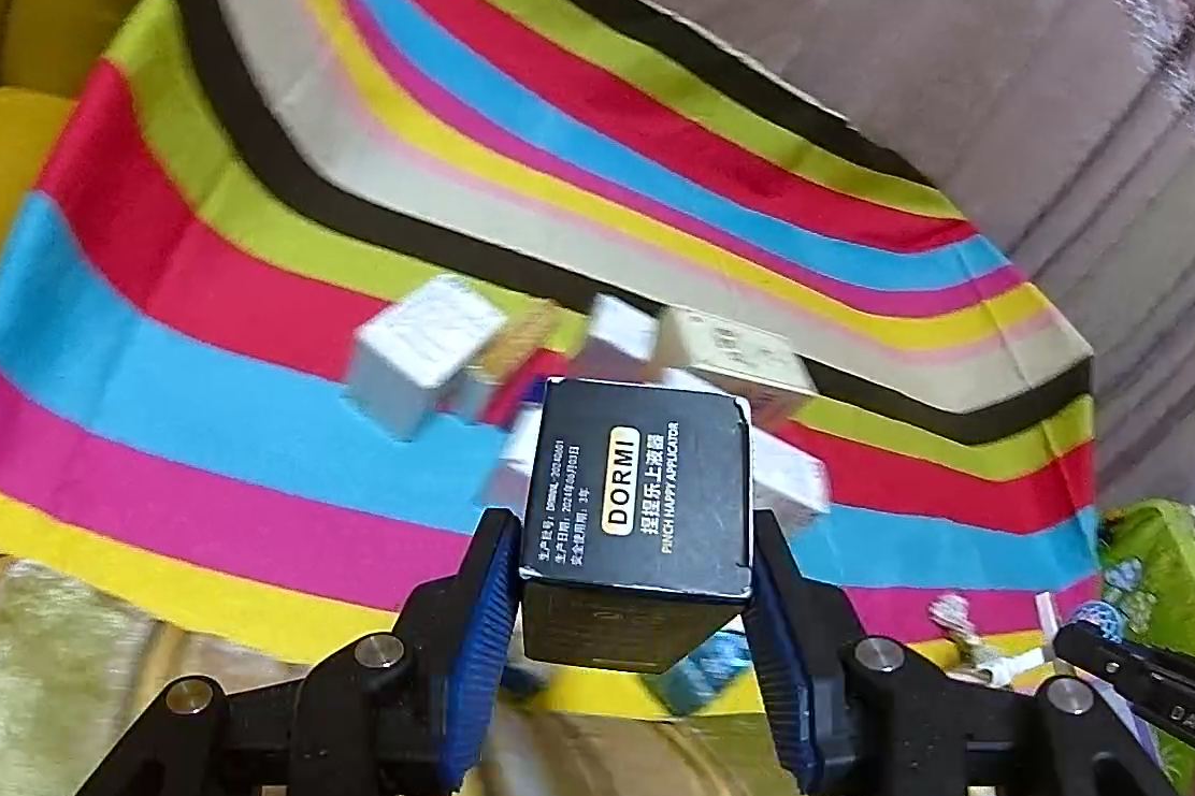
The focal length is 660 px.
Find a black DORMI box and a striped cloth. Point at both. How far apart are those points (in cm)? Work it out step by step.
Black DORMI box: pixel (638, 493), depth ≈ 10.7 cm
Striped cloth: pixel (358, 91), depth ≈ 40.2 cm
Offset across the image ≈ 27.1 cm
Depth offset = 40.2 − 10.7 = 29.5 cm
Total distance = √(offset across the image² + depth offset²) = √(27.1² + 29.5²) = 40.1 cm
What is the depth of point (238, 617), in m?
0.186
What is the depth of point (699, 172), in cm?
67.0
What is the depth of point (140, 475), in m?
0.196
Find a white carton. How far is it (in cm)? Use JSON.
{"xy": [412, 352], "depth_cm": 26.2}
